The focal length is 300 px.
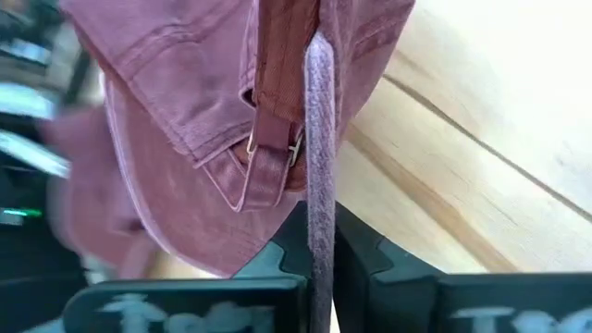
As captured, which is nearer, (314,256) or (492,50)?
(314,256)

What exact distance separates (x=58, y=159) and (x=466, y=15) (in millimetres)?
559

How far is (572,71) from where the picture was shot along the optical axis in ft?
0.422

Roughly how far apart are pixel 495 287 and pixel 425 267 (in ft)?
0.092

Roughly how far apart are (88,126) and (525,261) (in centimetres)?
39.0

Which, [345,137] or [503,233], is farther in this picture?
[345,137]

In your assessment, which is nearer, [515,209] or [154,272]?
[515,209]

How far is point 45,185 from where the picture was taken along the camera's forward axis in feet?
1.837

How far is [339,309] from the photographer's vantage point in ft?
0.272

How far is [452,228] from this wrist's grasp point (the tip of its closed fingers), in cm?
8.2

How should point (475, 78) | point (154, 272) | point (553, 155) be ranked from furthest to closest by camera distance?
point (154, 272) > point (475, 78) > point (553, 155)

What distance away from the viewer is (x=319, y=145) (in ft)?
0.218

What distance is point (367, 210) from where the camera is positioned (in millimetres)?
180

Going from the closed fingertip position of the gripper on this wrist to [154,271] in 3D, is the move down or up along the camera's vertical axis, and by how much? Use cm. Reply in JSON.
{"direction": "down", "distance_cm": 9.4}

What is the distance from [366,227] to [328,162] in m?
0.025

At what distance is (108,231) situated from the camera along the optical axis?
13.08 inches

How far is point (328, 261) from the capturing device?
7.1 cm

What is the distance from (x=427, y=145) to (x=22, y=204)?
2.412ft

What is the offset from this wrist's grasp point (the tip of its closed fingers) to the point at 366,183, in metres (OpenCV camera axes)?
(0.033, -0.008, 0.073)

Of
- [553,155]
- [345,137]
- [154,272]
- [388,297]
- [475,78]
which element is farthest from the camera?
[154,272]

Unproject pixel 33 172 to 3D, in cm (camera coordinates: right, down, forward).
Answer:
(-49.1, 1.3, 55.9)

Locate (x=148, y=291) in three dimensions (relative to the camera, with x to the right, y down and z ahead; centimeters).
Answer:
(-1.7, 1.4, 3.4)

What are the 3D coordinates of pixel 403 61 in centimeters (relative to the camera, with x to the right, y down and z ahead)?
(6.3, -6.0, 17.4)

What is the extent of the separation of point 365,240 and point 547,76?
12.8cm

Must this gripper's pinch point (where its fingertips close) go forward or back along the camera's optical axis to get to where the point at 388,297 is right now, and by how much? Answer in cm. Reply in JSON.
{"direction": "back", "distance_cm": 5.8}

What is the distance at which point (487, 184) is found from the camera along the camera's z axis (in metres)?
0.144

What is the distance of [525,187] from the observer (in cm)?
13.5
